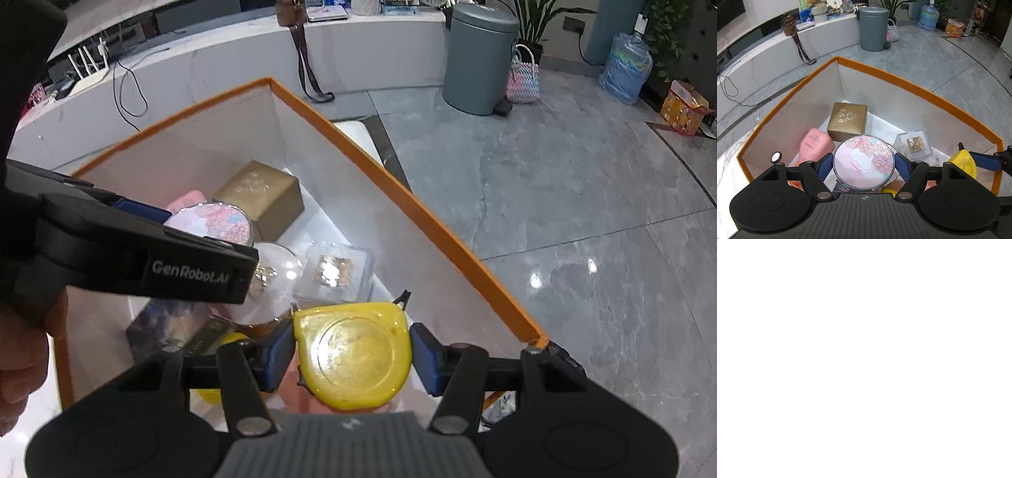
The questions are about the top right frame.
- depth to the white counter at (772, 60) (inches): 32.6
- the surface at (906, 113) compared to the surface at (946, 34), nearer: surface at (906, 113)
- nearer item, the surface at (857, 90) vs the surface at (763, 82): surface at (857, 90)
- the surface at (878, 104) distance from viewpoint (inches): 9.8
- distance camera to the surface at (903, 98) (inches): 8.1
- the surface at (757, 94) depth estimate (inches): 34.8
